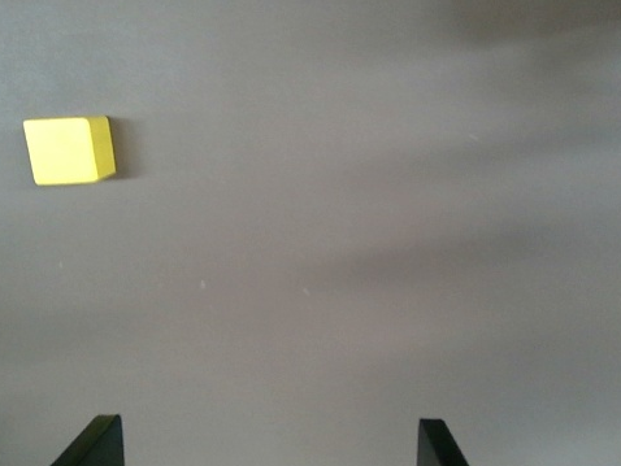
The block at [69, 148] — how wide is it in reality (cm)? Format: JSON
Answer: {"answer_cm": 6.2}
